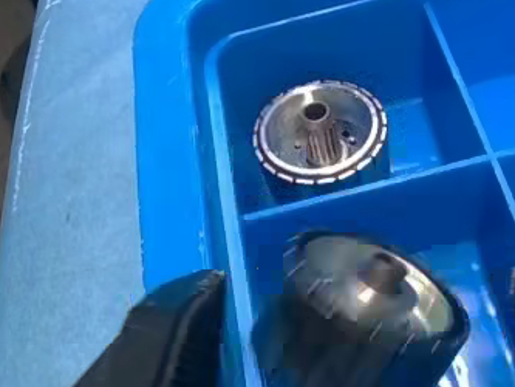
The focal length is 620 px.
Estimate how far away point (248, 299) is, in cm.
11.1
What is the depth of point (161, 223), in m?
0.12
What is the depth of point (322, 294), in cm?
9.1
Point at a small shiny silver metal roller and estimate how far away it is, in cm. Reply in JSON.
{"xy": [358, 308], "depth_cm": 9.0}
